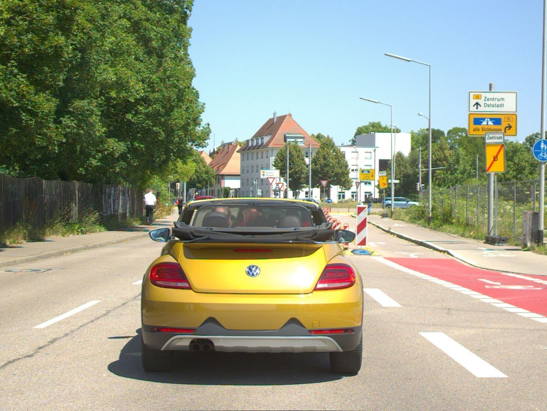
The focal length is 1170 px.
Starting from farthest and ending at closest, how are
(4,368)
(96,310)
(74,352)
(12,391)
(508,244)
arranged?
(508,244)
(96,310)
(74,352)
(4,368)
(12,391)

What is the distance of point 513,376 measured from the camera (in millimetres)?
10121

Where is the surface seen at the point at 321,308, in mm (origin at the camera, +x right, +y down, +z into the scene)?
(354, 743, 8573)

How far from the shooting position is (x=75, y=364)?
34.8 ft

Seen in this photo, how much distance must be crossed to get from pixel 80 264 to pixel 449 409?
19.0 m

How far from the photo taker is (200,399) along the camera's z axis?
884 centimetres

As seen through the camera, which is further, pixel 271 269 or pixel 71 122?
pixel 71 122

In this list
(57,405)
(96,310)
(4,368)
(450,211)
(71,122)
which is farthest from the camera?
(450,211)

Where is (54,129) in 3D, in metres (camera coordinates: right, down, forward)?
(-5.10, -1.76, 27.26)

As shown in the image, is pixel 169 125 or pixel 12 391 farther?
pixel 169 125

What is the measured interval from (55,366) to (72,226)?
29.1 m

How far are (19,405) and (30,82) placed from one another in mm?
19068

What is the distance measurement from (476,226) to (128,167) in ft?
47.3

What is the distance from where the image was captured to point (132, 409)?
27.5 ft

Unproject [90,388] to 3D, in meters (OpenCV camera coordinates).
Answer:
(-1.45, 1.44, 9.28)

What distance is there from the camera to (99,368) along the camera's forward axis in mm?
10400

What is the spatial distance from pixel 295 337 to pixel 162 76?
128ft

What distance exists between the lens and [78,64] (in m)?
31.0

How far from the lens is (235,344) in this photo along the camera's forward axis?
8430mm

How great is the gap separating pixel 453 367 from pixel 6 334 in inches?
205

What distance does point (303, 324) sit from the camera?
27.6 ft

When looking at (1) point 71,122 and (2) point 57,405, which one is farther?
(1) point 71,122

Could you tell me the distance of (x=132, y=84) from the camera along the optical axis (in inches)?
1577
